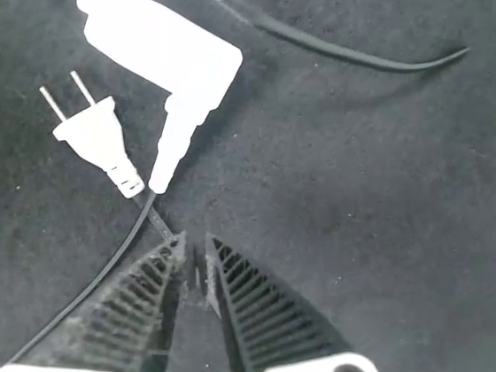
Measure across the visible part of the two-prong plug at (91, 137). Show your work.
Actual span ≈ 2.2 cm
Edge pixels: (70, 146), (122, 127)
Span in pixels = √((122 − 70)² + (146 − 127)²) = 55 px
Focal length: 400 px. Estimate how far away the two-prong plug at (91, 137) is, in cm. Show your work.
Depth = focal length × actual span / span in pixels = 400 × 2.2 / 55 = 16.0 cm
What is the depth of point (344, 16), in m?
0.153
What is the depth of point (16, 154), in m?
0.162
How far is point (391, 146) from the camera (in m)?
0.172
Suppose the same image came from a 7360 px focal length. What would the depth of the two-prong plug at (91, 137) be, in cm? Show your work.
Depth = focal length × actual span / span in pixels = 7360 × 2.2 / 55 = 294.4 cm
